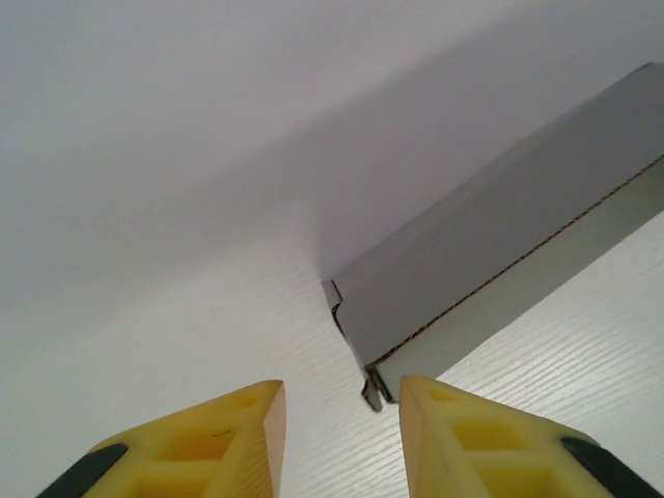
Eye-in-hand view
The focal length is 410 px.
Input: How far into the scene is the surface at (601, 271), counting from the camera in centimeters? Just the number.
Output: 24.4
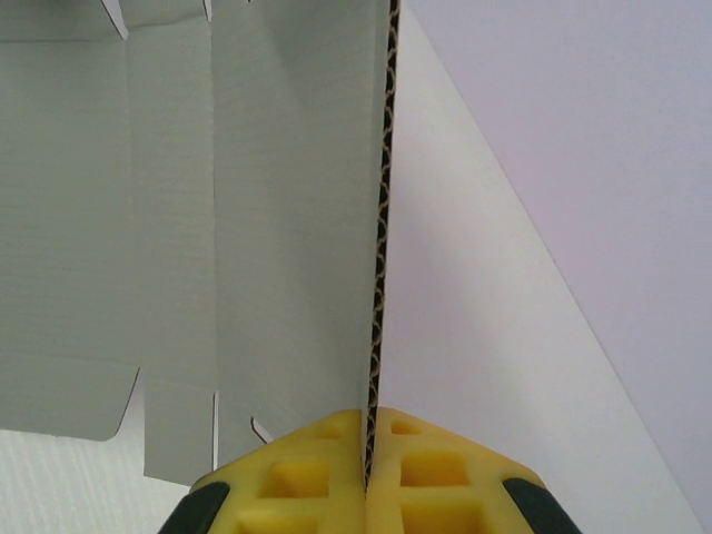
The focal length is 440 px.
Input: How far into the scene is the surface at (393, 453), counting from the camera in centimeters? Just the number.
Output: 7.2
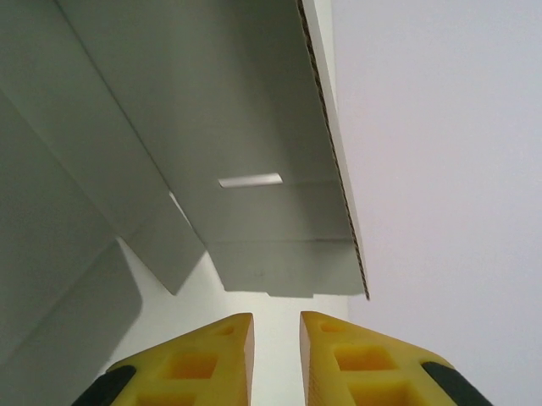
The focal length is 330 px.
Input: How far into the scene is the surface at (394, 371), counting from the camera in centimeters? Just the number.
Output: 6.2
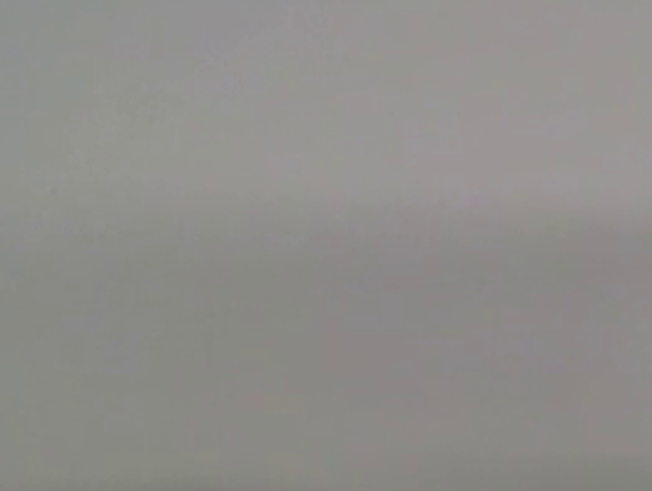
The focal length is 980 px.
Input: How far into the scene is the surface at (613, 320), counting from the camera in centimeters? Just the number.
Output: 20.5
